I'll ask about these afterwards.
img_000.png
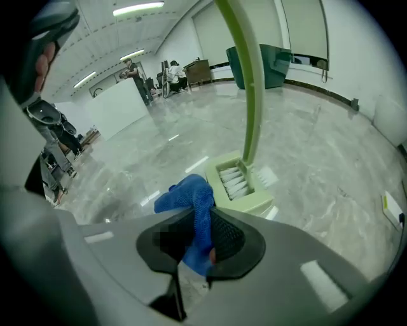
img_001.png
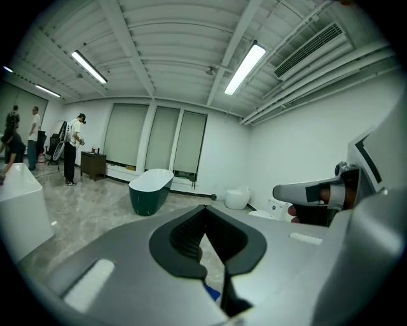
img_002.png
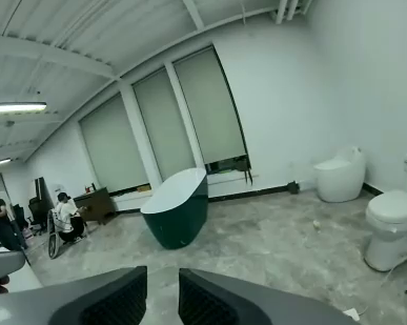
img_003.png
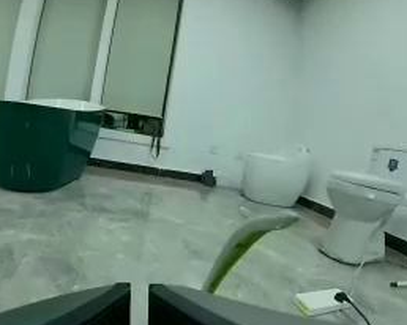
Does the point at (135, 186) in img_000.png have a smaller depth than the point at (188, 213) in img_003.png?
yep
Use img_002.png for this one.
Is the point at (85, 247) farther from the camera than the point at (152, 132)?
nope
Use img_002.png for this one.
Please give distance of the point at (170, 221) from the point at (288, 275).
108.0 cm
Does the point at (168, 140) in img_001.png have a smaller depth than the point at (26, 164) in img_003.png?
nope
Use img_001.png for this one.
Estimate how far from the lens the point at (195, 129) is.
290.0 cm
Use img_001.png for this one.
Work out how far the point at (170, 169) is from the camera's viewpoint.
269.0 cm
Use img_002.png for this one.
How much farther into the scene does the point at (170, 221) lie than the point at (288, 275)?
48.9 cm
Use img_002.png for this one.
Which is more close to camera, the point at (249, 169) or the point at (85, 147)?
the point at (249, 169)
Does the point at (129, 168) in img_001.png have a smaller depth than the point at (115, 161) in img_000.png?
nope
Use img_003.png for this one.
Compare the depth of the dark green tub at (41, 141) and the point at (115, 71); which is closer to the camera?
the dark green tub at (41, 141)
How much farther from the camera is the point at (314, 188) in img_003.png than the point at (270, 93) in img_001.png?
84.9 cm
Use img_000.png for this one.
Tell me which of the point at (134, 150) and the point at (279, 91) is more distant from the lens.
the point at (279, 91)
